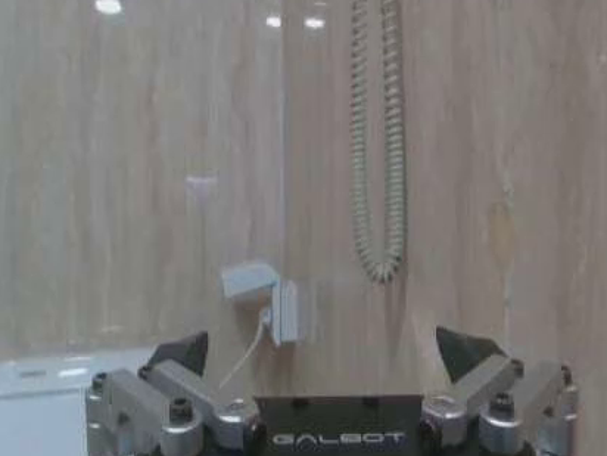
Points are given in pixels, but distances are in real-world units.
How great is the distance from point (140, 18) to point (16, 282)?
1.594 feet

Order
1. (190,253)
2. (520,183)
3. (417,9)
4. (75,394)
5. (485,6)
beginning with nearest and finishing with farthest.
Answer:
(520,183), (485,6), (417,9), (75,394), (190,253)

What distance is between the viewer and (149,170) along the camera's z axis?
1038mm

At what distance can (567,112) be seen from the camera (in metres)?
0.269

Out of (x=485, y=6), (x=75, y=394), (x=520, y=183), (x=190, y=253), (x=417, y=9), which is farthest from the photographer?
(x=190, y=253)

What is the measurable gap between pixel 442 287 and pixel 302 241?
0.520 meters

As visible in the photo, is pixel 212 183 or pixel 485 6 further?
pixel 212 183

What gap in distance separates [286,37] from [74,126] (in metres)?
0.475

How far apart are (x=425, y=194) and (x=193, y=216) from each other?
71.3 centimetres

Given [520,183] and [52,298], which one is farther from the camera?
[52,298]

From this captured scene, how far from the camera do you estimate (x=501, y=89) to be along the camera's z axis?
0.327 metres

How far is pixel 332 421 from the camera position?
0.447 feet

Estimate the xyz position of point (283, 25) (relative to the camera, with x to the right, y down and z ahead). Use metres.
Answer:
(-0.044, -0.349, 1.099)

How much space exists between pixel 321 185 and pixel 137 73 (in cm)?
51.3

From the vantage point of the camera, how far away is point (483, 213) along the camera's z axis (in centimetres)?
34.7

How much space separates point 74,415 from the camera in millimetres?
660

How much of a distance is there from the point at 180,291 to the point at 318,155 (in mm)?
427

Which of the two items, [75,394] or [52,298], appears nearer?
[75,394]

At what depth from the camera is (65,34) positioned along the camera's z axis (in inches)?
39.73

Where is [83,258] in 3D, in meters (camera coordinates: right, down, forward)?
(-0.457, 0.049, 1.003)

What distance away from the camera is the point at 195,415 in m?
0.132

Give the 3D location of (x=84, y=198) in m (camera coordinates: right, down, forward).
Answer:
(-0.457, -0.046, 1.008)

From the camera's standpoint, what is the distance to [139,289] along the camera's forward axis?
1.024 meters
